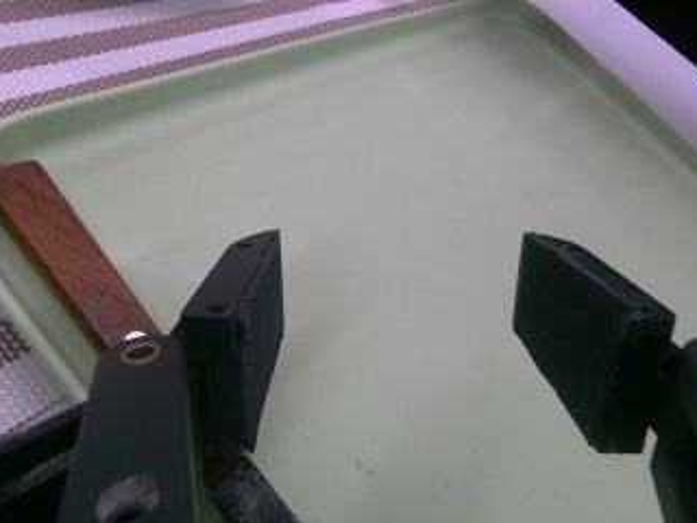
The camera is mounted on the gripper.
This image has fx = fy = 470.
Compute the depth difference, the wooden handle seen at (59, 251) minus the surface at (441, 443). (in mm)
roughly -26 mm
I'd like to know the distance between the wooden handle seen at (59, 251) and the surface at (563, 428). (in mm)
roughly 170 mm
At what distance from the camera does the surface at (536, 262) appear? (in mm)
roughly 95 mm
